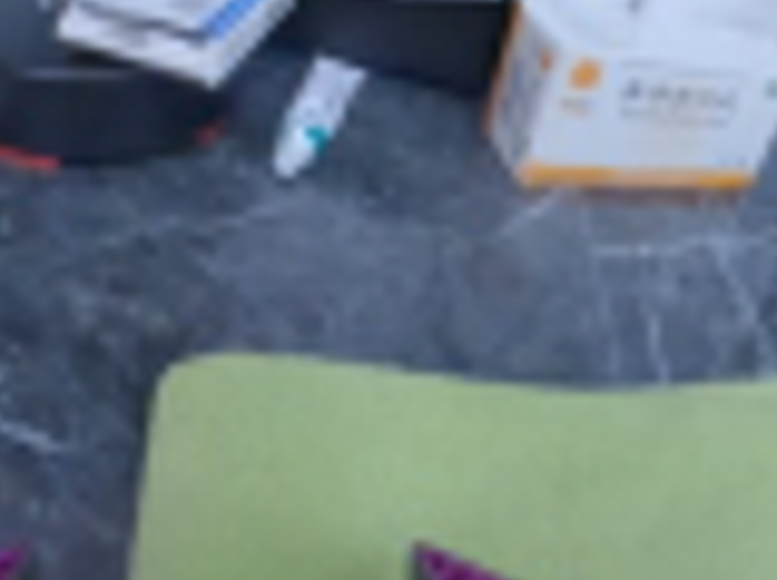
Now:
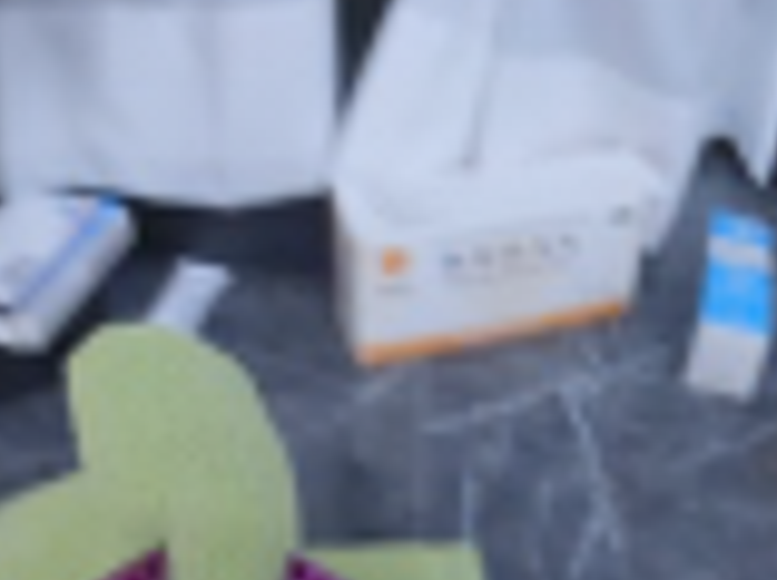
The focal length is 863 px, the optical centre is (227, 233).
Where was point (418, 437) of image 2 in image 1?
[592, 260]
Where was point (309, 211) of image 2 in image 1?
[487, 14]
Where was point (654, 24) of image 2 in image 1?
out of view
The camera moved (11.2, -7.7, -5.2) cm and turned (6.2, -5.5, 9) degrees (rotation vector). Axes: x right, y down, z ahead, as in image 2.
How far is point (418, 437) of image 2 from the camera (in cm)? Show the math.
Same point in image 1: (592, 260)
Lens distortion: too large to triangulate
Depth ≈ 40.6 cm
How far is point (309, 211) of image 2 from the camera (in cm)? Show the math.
Same point in image 1: (487, 14)
Lens distortion: too large to triangulate
Depth ≈ 48.6 cm
